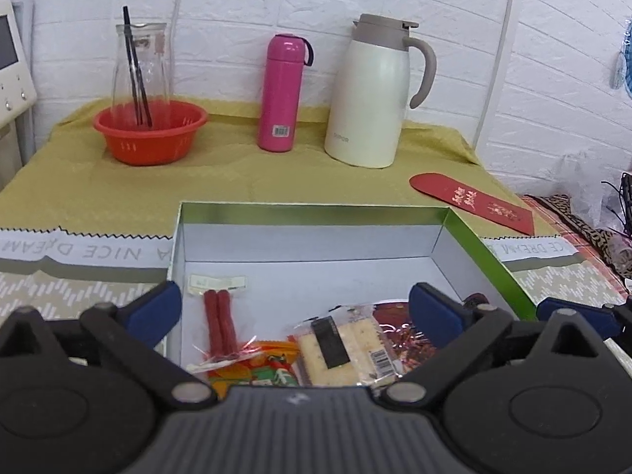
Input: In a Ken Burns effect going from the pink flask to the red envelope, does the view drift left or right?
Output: Right.
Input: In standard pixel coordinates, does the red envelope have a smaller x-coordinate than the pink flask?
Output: No.
